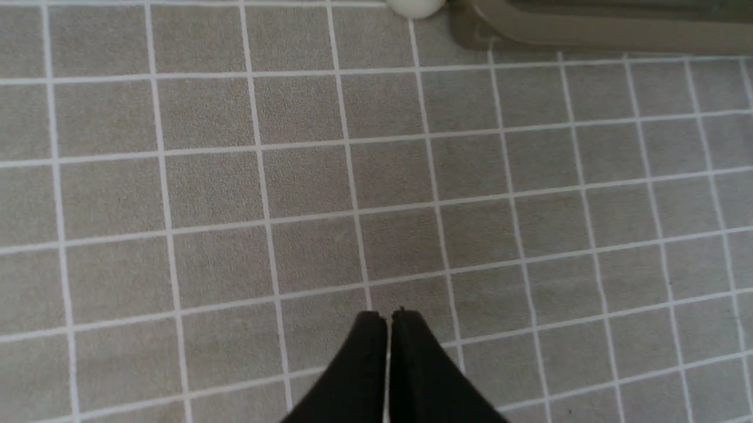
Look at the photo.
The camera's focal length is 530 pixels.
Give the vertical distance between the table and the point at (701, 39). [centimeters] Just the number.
4.9
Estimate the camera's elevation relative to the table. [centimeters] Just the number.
28.3
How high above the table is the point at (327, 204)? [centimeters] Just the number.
0.0
